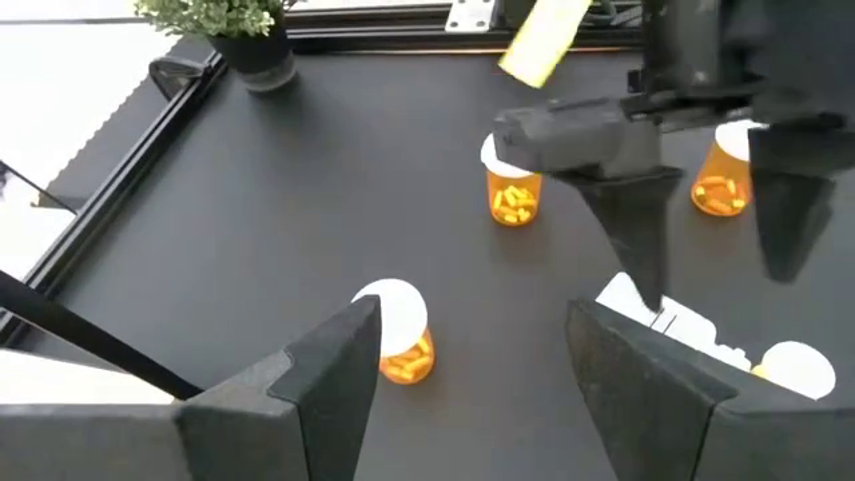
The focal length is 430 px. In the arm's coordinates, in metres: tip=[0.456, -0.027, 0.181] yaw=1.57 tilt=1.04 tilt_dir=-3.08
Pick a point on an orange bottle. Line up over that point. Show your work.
Orange bottle: pixel (398, 338)
Going straight down, the gripper lands at: (483, 475)
Error right in the image ~ -0.040 m
Error up in the image ~ 0.055 m
Image right, in the arm's axes = (cos(yaw), sin(yaw)) = (cos(1.57), sin(1.57)) = (0.001, 1.000)
Image up, in the arm's axes = (-sin(yaw), cos(yaw)) = (-1.000, 0.001)
Move = error right * image right + error up * image up = -0.040 * (0.001, 1.000) + 0.055 * (-1.000, 0.001) = (-0.055, -0.040) m
New position = tip + move = (0.456, -0.027) + (-0.055, -0.040) = (0.401, -0.067) m
Distance to move = sqrt((-0.055)**2 + (-0.040)**2) = 0.068 m
Lined up before the move (within 0.02 m)? 0.068 >= 0.02, so no
